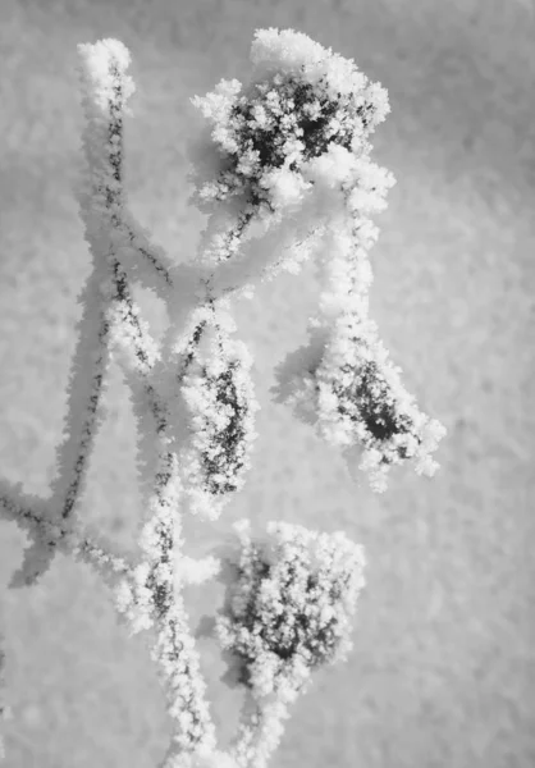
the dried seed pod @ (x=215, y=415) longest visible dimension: 22 millimeters
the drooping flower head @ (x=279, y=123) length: 22 millimeters
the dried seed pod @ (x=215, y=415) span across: 7 millimeters
